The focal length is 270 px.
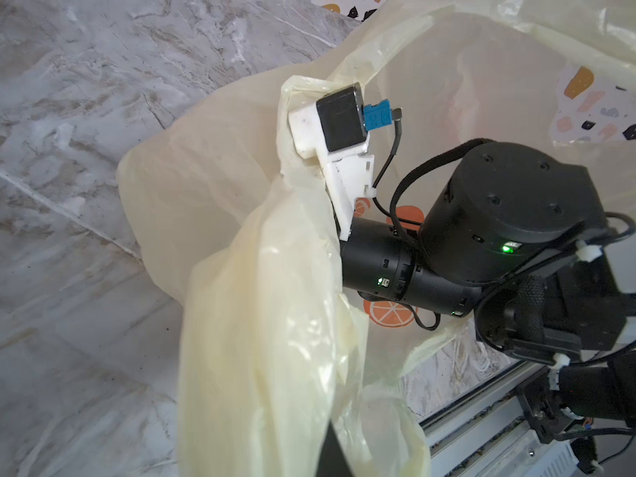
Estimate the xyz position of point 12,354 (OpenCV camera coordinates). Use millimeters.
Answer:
(-219, 77, 169)

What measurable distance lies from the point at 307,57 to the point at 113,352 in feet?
1.617

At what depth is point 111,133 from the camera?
0.858ft

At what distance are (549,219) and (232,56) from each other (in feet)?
1.379

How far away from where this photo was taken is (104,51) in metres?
0.291

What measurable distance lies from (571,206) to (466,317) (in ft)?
0.312

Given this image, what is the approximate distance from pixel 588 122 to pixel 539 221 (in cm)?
74.0

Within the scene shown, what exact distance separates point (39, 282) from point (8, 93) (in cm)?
17.7

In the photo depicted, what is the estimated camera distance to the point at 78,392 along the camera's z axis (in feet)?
0.588

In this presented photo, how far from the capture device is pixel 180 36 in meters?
0.354

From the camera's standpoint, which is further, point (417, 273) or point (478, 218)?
point (417, 273)

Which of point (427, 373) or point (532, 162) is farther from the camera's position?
point (427, 373)

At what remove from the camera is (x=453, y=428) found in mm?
339

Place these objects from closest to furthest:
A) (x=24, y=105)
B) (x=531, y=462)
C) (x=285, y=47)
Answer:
(x=24, y=105) < (x=531, y=462) < (x=285, y=47)

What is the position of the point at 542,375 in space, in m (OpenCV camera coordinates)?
(0.334, 0.193, 0.429)

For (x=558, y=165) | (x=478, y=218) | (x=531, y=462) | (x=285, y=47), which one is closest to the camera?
(x=478, y=218)

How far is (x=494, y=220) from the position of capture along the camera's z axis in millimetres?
129

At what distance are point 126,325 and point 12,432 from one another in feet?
0.282

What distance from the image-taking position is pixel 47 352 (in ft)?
0.585

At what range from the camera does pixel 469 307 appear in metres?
0.186

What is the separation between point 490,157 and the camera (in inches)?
5.95

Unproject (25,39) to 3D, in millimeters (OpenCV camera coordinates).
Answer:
(-299, -191, 253)

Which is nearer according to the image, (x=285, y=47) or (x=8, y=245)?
(x=8, y=245)
